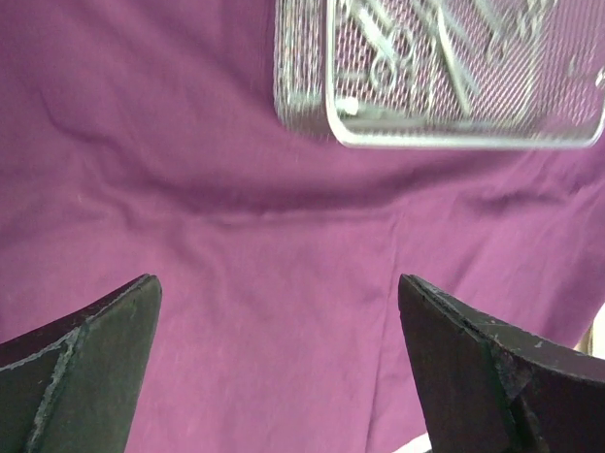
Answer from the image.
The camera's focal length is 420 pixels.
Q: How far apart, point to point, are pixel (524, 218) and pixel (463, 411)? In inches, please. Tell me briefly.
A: Roughly 18.8 inches.
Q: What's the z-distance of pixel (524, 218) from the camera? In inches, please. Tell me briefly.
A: About 20.2 inches.
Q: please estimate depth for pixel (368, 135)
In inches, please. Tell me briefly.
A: It's roughly 9.6 inches from the lens.
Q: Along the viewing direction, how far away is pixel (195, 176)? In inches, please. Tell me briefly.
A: I'd say 10.3 inches.
